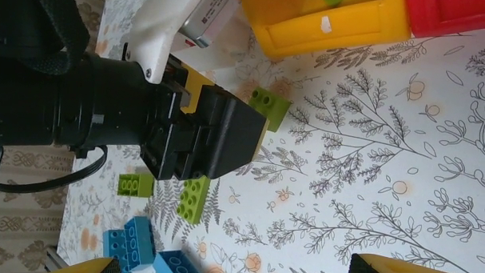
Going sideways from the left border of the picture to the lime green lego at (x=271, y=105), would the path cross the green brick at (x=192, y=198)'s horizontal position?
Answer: yes
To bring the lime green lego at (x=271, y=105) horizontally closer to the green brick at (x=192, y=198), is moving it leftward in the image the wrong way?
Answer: no
